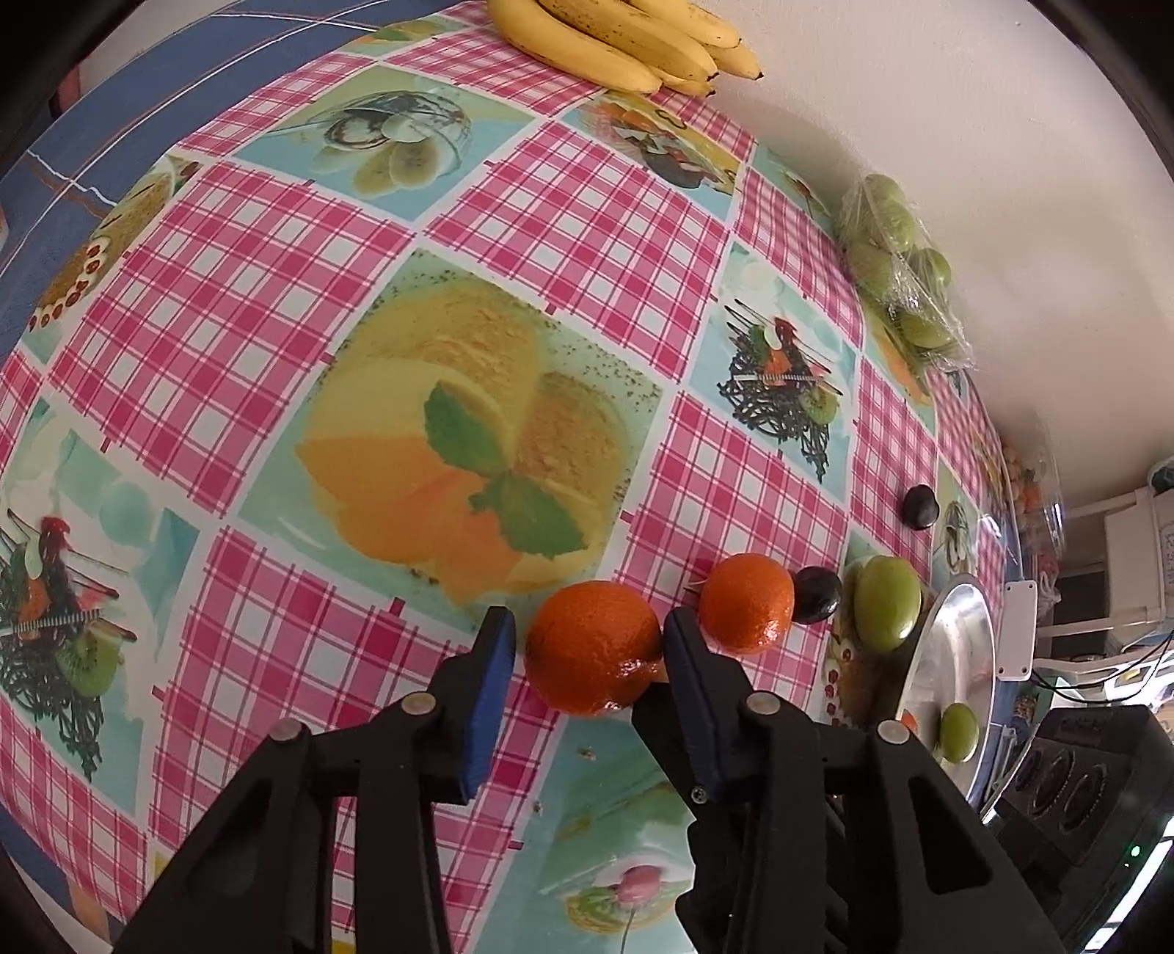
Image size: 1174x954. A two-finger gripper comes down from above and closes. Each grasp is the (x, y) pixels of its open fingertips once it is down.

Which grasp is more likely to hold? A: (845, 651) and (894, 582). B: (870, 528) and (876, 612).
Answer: A

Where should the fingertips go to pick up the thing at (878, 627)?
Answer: [[846, 660], [883, 550]]

